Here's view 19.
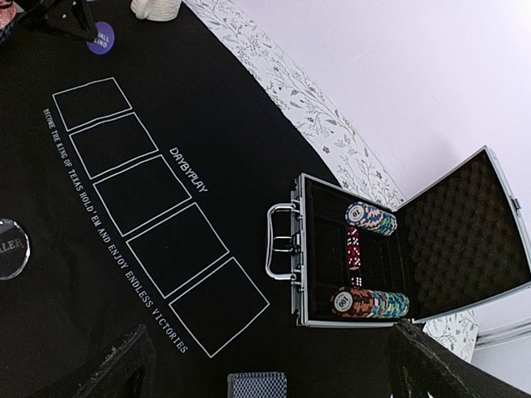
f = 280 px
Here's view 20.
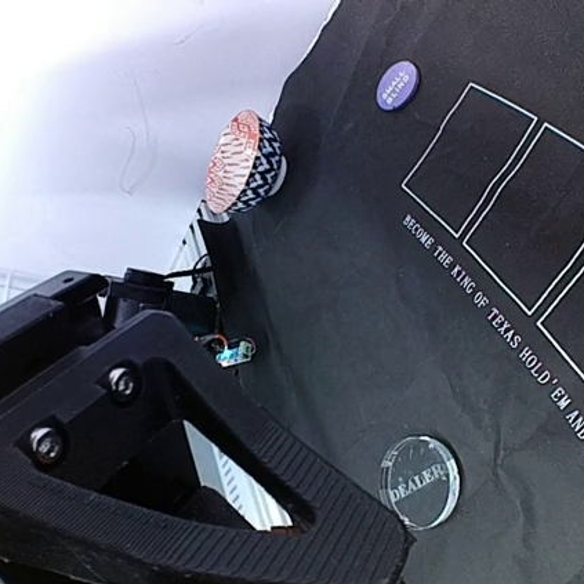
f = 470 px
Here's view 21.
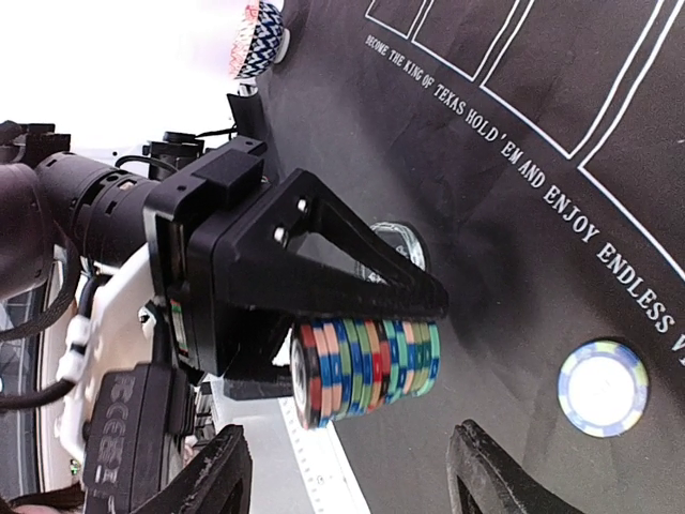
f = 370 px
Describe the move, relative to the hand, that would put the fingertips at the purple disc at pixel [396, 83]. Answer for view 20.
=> You'd move 101 millimeters right, 124 millimeters up and 336 millimeters forward.
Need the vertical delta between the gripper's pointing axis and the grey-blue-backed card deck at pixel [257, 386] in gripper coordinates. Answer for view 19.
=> Estimate: 181 millimeters down.
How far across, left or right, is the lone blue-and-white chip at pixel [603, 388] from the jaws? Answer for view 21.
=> Probably 100 millimeters right.
